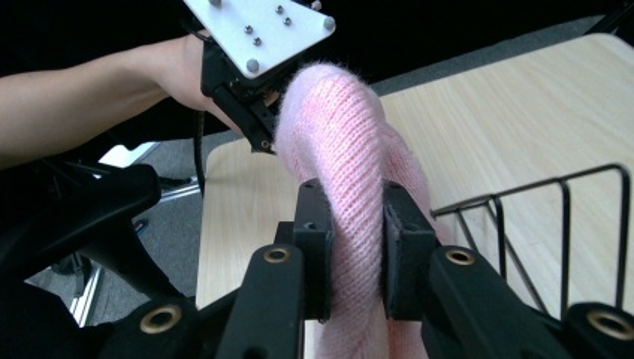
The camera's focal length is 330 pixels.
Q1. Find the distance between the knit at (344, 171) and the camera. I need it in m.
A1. 0.088 m.

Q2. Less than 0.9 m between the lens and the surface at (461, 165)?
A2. Yes.

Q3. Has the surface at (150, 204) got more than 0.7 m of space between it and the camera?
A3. No.

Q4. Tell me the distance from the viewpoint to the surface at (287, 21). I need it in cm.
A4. 17.5 cm.

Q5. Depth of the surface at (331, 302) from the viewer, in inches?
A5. 3.3 in.

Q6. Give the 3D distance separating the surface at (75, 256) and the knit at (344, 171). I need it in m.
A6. 1.536 m.

